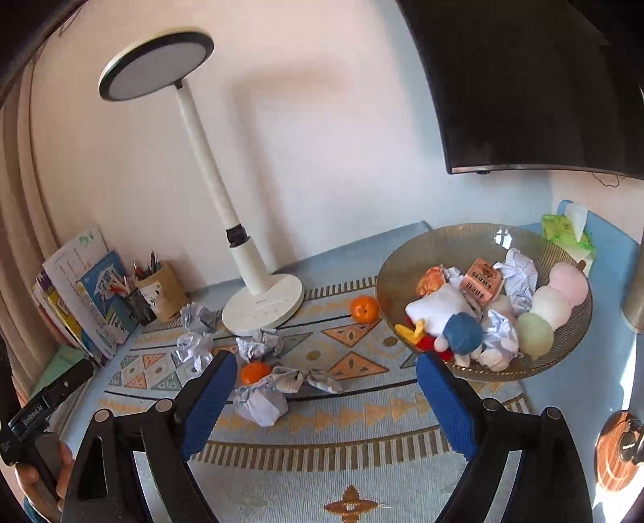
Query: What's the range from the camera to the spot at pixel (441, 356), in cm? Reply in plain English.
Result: In camera coordinates, the spot at pixel (441, 356) has a depth of 19.1cm.
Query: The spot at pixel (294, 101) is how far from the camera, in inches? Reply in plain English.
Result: The estimated depth of the spot at pixel (294, 101) from the camera is 13.1in.
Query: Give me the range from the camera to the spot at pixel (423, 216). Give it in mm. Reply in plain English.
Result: Seen from the camera, the spot at pixel (423, 216) lies at a depth of 439mm.
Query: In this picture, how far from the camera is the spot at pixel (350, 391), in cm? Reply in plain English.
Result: The estimated depth of the spot at pixel (350, 391) from the camera is 25.6cm.
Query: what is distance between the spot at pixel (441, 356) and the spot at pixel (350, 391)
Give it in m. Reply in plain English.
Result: The segment joining the spot at pixel (441, 356) and the spot at pixel (350, 391) has a length of 0.112m.
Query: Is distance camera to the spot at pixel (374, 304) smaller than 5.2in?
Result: Nope
